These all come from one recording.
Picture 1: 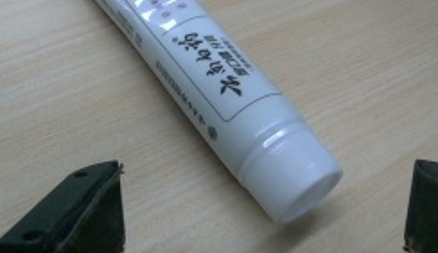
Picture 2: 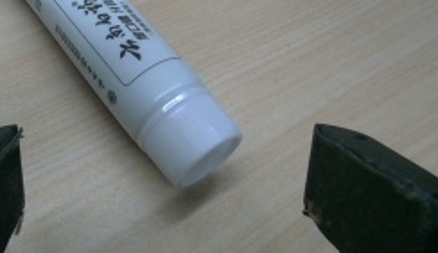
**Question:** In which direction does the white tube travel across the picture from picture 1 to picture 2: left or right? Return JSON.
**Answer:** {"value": "left"}

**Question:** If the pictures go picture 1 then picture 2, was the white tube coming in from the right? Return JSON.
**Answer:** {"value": "yes"}

